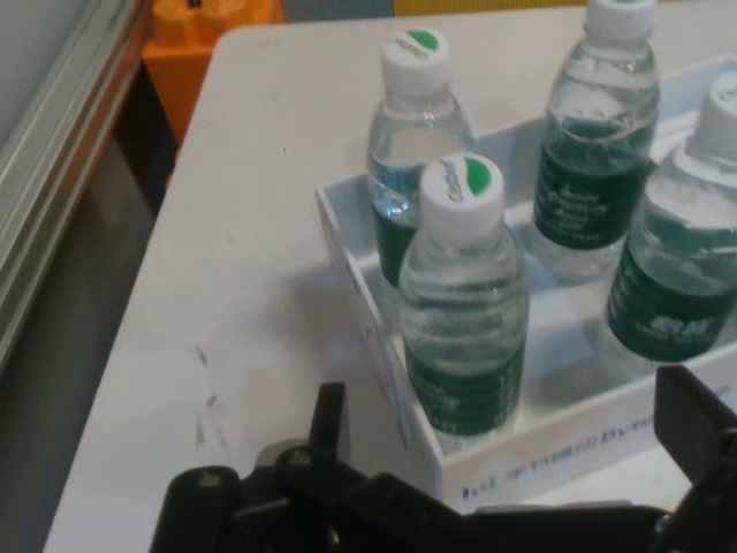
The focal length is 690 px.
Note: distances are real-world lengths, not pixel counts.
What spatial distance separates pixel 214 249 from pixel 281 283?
0.063 meters

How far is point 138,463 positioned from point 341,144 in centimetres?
29.3

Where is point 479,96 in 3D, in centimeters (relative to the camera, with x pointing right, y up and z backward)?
(9.4, 15.3, -59.5)

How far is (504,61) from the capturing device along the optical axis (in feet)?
2.047

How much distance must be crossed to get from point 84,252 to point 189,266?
39.2cm

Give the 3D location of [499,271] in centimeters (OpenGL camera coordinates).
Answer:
(5.3, 0.2, -28.2)

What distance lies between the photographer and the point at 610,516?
0.108 metres

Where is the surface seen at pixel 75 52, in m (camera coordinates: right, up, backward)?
(-0.311, 0.236, -0.743)

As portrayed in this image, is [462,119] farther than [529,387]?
No

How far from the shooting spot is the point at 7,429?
2.193 feet

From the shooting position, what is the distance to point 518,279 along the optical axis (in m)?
0.292

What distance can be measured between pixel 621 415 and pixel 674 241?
0.086 meters

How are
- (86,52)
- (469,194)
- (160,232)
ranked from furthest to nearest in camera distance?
(86,52) > (160,232) > (469,194)

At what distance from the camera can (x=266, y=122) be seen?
1.952 feet

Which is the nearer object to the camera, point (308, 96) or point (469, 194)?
point (469, 194)

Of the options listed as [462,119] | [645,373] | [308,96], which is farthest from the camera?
[308,96]

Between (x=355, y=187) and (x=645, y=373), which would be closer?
(x=645, y=373)

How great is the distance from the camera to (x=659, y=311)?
350mm

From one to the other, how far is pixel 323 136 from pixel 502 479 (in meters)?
0.336

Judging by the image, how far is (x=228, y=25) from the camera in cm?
84.0

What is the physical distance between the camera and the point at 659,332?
36.0 centimetres

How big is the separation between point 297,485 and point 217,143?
49.8 cm

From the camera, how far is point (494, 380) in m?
0.322
